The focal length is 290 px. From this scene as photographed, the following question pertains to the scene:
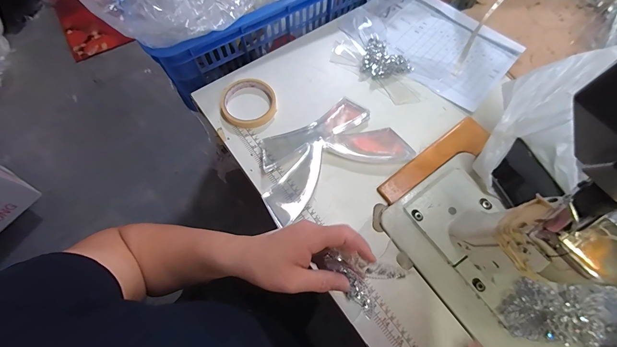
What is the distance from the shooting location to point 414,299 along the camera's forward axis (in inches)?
15.24

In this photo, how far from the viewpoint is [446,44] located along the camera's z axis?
555 mm

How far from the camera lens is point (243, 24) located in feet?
1.62

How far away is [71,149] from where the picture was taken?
130.1 centimetres

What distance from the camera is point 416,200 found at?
420mm

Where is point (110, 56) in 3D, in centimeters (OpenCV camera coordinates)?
(-99.8, -59.0, 146.1)

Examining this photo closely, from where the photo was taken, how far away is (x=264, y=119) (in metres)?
0.47

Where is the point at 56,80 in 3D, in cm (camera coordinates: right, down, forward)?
(-121.3, -44.7, 140.0)

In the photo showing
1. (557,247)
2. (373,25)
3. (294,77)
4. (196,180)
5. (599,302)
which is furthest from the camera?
(196,180)

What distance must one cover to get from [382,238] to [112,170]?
1.24 metres

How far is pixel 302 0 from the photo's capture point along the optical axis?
0.52 meters

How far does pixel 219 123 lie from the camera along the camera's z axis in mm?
477

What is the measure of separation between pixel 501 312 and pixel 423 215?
0.479 feet

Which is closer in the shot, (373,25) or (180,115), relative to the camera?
(373,25)

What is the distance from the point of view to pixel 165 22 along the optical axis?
42.3 cm

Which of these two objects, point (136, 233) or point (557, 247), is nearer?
point (557, 247)

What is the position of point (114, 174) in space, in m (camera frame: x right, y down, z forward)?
(-0.809, 0.005, 1.214)

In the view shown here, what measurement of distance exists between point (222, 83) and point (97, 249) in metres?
0.32

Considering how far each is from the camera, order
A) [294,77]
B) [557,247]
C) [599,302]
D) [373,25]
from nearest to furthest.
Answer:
[557,247] → [599,302] → [294,77] → [373,25]

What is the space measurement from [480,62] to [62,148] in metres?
1.61

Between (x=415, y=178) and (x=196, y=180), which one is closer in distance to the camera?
(x=415, y=178)

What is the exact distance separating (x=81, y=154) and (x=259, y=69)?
1.21m

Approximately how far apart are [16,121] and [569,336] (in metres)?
1.95
